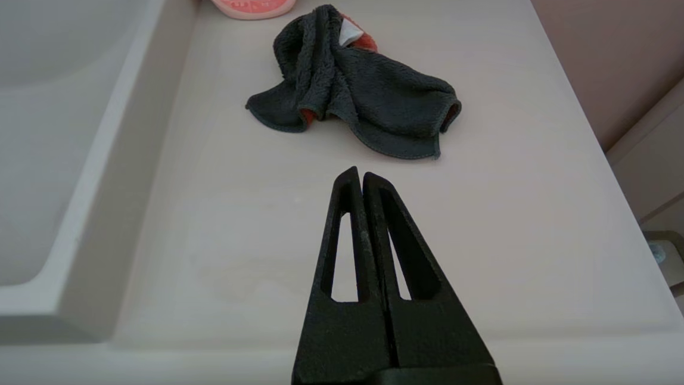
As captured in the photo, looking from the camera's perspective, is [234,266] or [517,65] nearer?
[234,266]

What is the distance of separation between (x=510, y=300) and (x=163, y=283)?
24.0 cm

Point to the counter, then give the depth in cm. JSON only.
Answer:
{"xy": [252, 232], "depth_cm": 28.7}

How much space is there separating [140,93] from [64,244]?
0.431ft

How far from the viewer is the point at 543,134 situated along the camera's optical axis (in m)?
0.334

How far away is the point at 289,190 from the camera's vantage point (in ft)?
1.002

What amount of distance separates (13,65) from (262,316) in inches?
16.42

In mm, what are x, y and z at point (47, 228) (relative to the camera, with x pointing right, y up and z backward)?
(-250, -31, -318)

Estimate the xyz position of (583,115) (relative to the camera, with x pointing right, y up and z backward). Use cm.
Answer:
(21.6, 6.9, -34.4)

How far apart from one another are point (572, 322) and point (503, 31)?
0.297m

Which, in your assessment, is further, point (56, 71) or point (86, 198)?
point (56, 71)

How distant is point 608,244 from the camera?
28.0 centimetres

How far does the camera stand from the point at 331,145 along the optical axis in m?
0.328

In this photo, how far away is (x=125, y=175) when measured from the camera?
0.276m

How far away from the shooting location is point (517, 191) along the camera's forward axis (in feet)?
0.999

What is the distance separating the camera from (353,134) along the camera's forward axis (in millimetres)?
335

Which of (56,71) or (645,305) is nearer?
(645,305)

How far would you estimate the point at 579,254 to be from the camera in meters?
0.276
